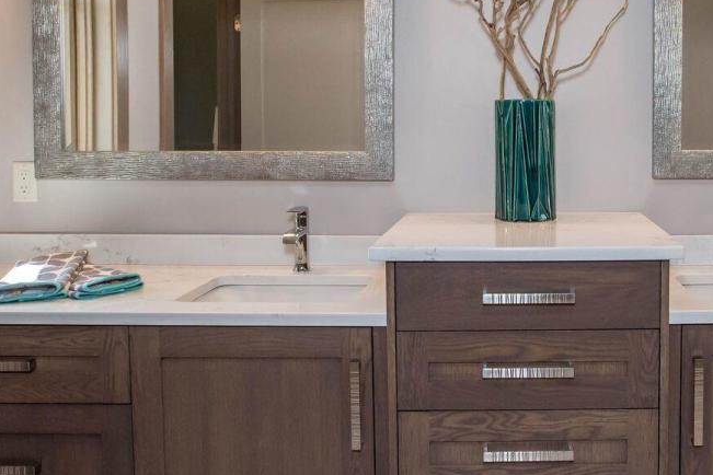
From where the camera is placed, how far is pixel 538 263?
1.61 meters

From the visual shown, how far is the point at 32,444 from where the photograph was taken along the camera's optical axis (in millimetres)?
1967

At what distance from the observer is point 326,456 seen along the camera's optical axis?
1806mm

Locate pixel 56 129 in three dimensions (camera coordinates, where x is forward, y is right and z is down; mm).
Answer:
(2401, -830, -327)

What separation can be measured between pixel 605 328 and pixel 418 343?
0.41 meters

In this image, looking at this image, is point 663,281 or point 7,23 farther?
point 7,23

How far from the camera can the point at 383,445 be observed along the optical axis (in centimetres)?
178

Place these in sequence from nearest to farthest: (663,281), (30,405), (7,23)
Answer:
(663,281)
(30,405)
(7,23)

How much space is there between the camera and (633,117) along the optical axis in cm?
205

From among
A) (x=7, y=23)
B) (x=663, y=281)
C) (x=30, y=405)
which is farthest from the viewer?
(x=7, y=23)

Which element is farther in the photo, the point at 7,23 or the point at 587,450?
the point at 7,23

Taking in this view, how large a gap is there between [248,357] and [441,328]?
17.4 inches

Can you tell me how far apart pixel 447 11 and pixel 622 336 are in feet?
3.49

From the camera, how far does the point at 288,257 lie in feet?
7.56

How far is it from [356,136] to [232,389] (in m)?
0.77

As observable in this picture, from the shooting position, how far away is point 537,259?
1.60 metres

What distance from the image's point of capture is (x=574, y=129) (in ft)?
6.88

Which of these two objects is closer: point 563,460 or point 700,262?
point 563,460

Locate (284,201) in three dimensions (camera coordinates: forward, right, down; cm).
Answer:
(230, -19, -11)

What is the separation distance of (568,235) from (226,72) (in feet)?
3.67

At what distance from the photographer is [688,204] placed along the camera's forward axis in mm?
2053

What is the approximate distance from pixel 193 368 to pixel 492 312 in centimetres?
68

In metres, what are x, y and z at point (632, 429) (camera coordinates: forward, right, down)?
(1.62, 0.61, 0.42)
